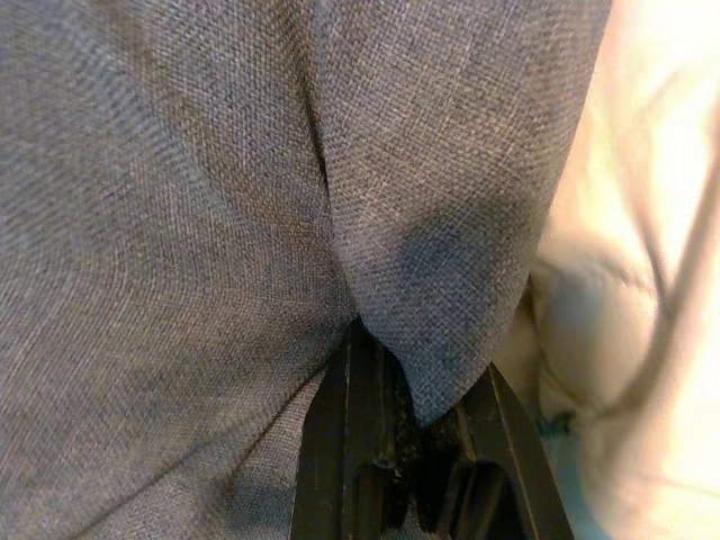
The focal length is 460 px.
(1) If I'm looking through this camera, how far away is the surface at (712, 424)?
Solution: It's 8.6 centimetres away.
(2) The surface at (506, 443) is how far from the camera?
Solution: Somewhere near 6.5 centimetres.
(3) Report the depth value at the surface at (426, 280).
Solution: 6.7 centimetres.
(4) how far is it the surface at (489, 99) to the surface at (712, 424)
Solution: Straight line: 7.7 centimetres.
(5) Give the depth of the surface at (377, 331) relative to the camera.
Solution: The surface at (377, 331) sits about 7.4 centimetres away.
